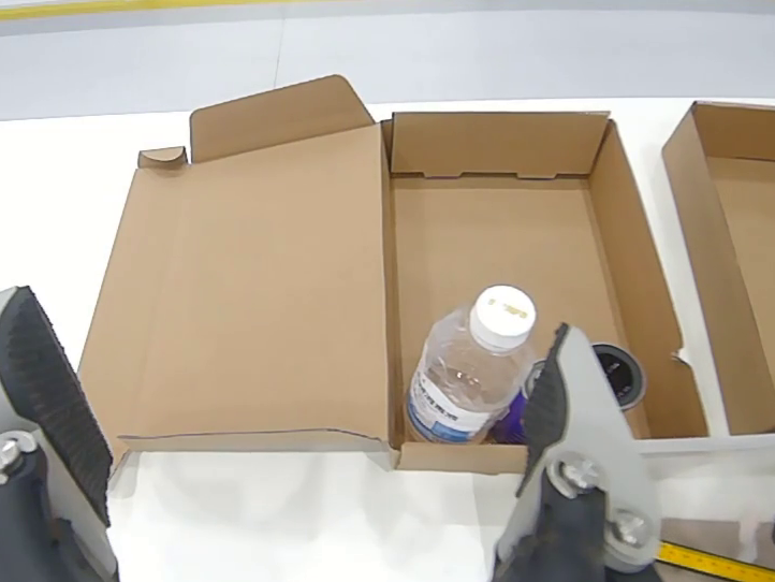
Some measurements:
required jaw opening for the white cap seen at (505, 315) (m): 0.031
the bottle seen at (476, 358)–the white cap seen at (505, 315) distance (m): 0.035
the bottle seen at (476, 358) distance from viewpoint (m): 0.286
